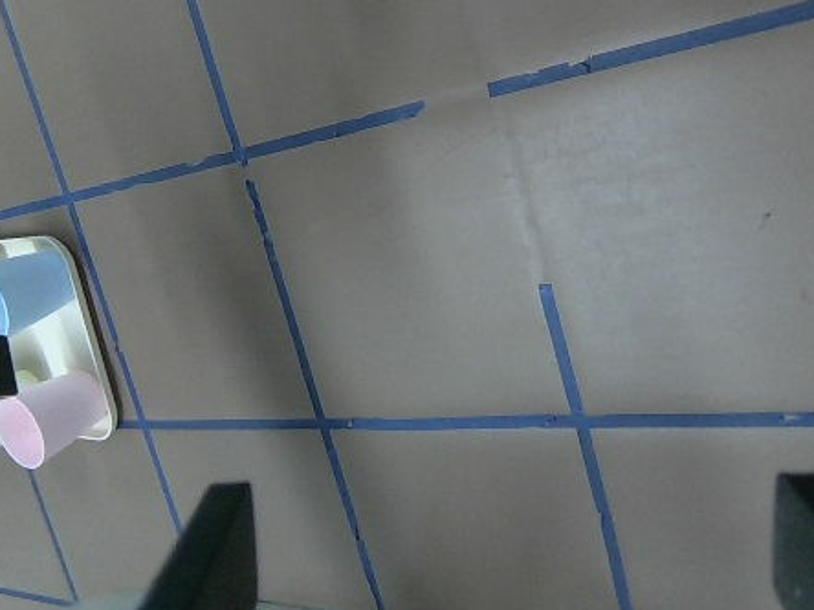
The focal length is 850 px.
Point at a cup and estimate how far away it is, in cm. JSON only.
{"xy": [48, 414], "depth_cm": 81.2}
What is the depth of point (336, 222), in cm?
66.0
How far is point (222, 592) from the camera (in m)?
0.125
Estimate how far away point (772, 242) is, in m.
0.496
